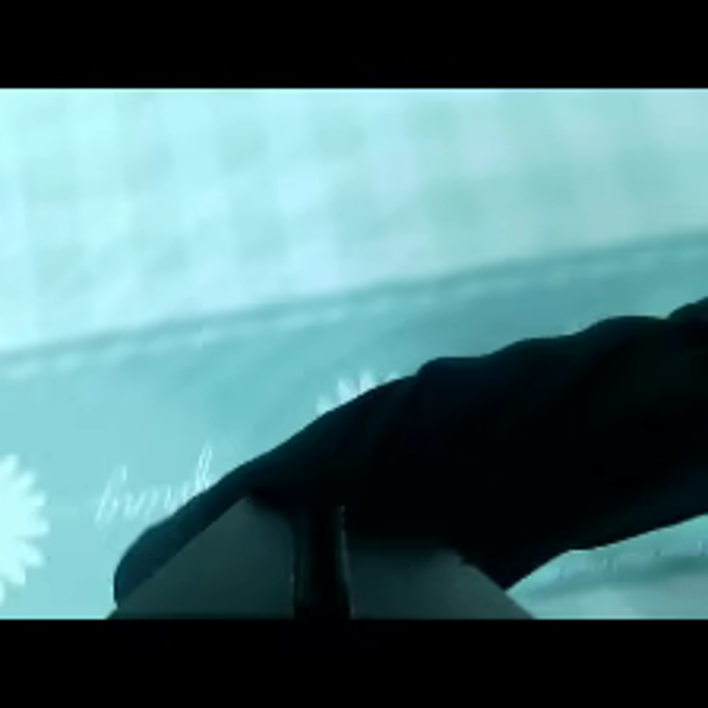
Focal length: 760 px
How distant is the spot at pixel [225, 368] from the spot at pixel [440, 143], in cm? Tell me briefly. Looks like 24.9 centimetres.
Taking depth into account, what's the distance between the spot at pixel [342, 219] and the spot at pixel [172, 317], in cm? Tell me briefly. ~15.4 centimetres
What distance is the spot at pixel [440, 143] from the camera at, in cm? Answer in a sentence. It's 61.1 centimetres away.
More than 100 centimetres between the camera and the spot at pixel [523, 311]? no
